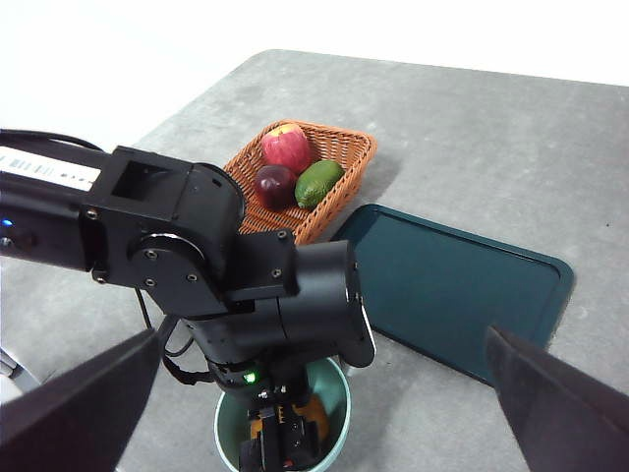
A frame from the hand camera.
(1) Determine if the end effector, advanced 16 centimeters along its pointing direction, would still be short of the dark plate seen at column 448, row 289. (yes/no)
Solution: Yes
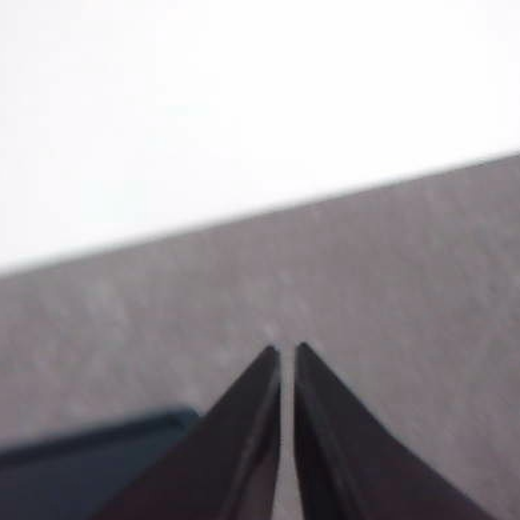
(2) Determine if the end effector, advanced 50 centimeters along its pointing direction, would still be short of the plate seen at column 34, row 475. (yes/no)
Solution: No
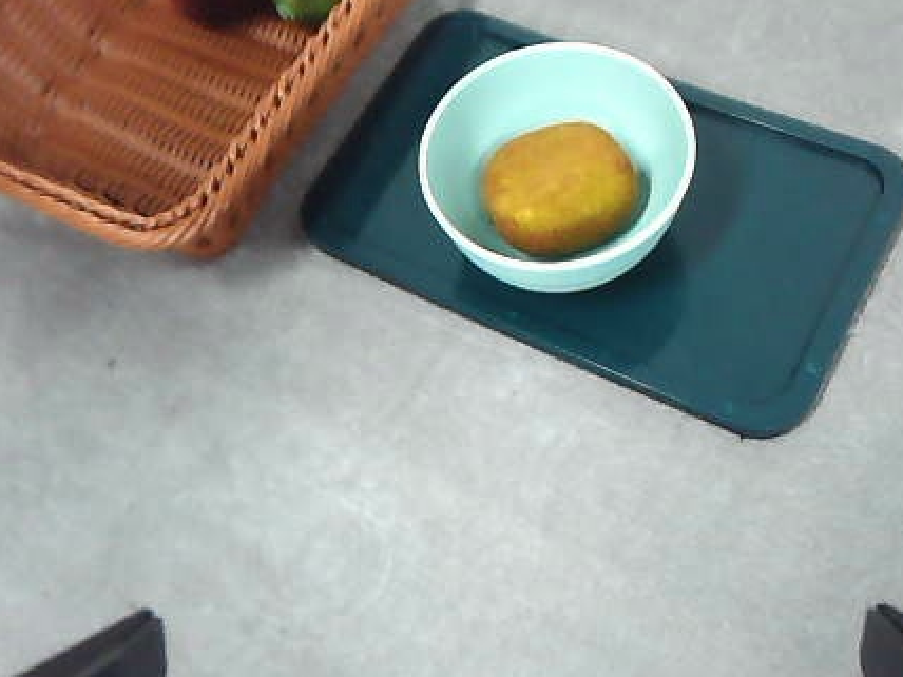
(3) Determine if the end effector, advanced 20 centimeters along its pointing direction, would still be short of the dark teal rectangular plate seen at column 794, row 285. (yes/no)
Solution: Yes
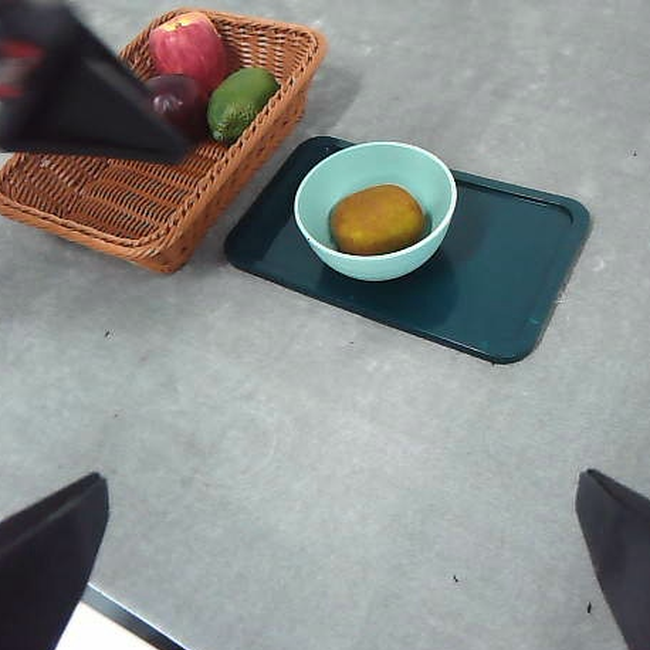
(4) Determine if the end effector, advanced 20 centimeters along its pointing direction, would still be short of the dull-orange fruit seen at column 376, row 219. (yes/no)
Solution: Yes
